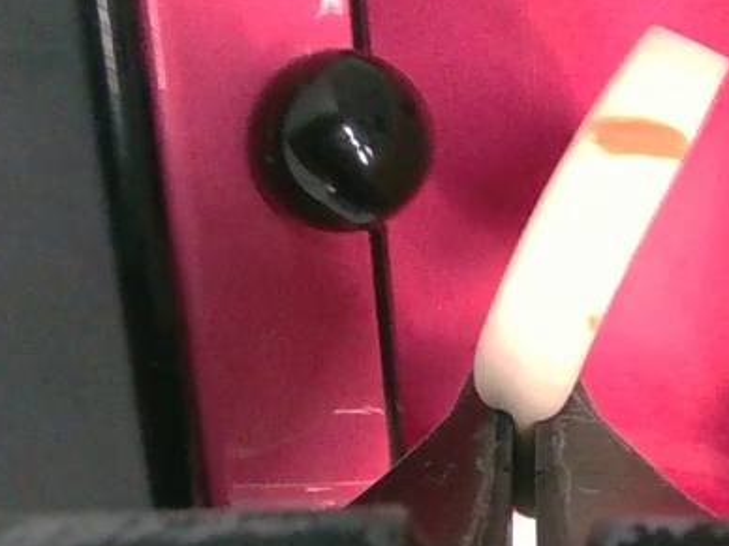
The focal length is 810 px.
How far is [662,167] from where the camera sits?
0.10m

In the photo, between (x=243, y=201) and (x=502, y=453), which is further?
(x=243, y=201)

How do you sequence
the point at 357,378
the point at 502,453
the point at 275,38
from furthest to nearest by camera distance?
the point at 357,378 > the point at 275,38 > the point at 502,453

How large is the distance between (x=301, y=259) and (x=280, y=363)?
19 mm

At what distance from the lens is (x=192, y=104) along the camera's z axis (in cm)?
13.0

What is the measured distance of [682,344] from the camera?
7.42 inches

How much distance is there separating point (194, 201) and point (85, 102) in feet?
0.07

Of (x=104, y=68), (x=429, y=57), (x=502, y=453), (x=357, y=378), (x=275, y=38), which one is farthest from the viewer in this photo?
(x=429, y=57)

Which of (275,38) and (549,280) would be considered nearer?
(549,280)

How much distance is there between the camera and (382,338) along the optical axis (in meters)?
0.18

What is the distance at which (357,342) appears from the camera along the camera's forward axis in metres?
0.17

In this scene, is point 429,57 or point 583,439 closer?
point 583,439

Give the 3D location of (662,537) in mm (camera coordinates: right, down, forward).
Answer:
(12, 11, 31)

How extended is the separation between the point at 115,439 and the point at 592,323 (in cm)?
7.8

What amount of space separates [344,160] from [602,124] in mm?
46

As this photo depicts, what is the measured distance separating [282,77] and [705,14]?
0.10 m

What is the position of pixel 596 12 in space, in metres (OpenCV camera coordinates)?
(0.056, -0.063, 0.187)

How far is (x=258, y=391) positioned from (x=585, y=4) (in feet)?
0.39

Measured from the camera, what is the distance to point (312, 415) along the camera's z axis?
0.16 metres

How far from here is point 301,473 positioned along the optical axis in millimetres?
154

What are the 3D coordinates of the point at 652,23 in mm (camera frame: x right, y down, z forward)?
(67, -59, 180)

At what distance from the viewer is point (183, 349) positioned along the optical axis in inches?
5.14

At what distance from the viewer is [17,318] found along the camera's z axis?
5.56 inches
